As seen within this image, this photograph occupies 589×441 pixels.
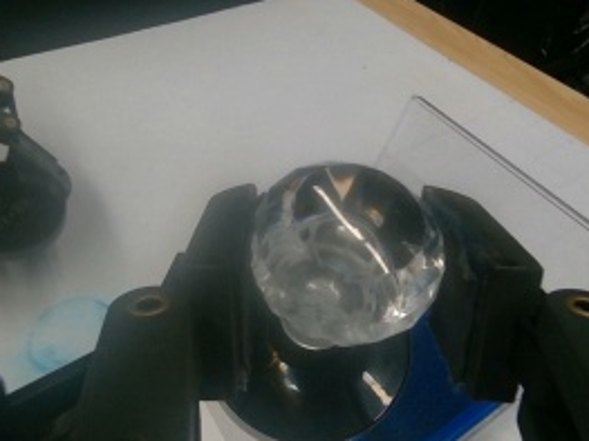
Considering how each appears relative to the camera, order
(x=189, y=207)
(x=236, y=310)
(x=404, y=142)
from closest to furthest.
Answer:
(x=236, y=310), (x=404, y=142), (x=189, y=207)

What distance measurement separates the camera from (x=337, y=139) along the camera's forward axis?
377 mm

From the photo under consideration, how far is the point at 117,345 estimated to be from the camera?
0.208 feet

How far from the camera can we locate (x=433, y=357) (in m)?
0.241

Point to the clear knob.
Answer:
(346, 249)

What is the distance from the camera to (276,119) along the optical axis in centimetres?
39.1

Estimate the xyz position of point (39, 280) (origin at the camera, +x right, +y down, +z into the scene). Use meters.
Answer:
(-0.145, 0.034, 0.278)

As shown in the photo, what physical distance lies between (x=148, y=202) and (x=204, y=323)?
0.261m

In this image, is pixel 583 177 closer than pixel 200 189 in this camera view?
No

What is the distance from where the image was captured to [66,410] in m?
0.066

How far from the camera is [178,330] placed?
0.217 feet

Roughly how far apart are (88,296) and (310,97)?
0.241m

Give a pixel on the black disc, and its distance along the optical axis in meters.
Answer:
[319, 399], 0.099 meters

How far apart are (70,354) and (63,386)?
0.669 feet

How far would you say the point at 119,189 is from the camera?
330mm

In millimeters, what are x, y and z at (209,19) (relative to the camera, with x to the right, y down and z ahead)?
(-88, -208, 498)

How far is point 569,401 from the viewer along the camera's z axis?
0.059 meters

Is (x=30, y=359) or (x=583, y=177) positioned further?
(x=583, y=177)

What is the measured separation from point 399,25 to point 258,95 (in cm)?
23.1
